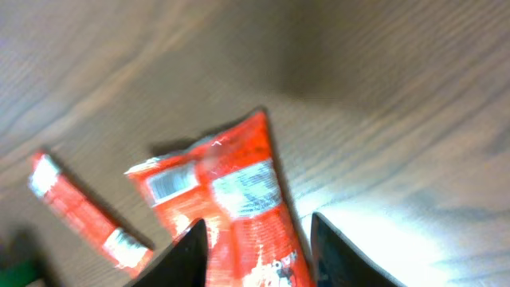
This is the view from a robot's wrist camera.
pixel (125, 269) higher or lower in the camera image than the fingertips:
Lower.
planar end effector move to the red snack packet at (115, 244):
Left 12.2 cm, then down 10.7 cm.
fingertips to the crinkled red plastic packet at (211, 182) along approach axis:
7.4 cm.
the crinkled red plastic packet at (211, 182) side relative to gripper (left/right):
Left.
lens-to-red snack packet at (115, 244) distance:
22.9 cm.
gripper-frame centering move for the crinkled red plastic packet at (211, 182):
Left 2.8 cm, then down 2.5 cm.
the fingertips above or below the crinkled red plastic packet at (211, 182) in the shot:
Below.
